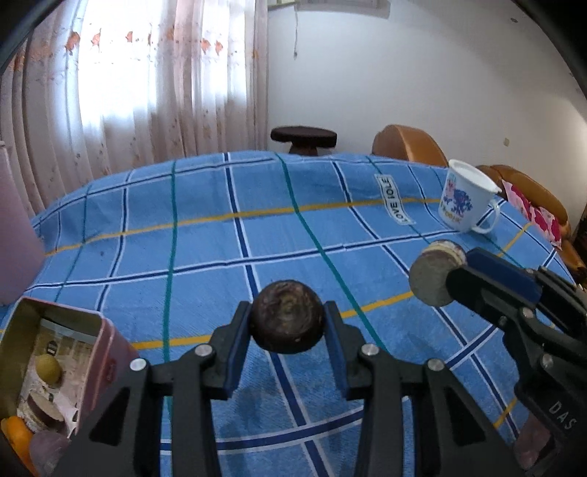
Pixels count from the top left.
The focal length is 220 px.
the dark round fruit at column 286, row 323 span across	3.6 centimeters
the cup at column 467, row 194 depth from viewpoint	24.7 centimeters
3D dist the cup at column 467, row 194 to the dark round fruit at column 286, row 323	33.0 centimeters
